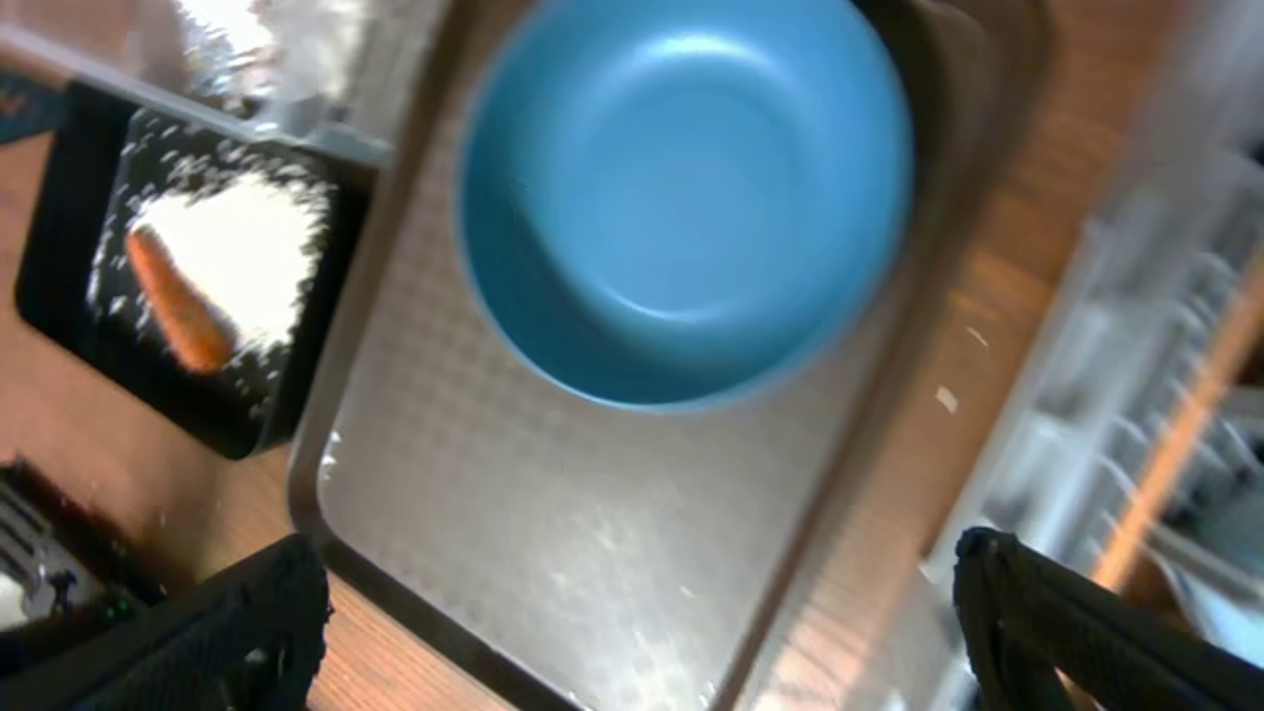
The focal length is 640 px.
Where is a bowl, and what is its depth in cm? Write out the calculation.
Position in the image: (686, 178)
Opposite edges: (459, 205), (907, 205)
Span in the image = 907 - 459 = 448 px
Real span ~ 20.1 cm
Distance from the camera = focal length * real span / span in the image = 640 * 20.1 / 448 = 28.7 cm
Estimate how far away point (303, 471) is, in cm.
40.1
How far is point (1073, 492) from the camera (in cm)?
20.7
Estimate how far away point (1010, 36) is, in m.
0.271
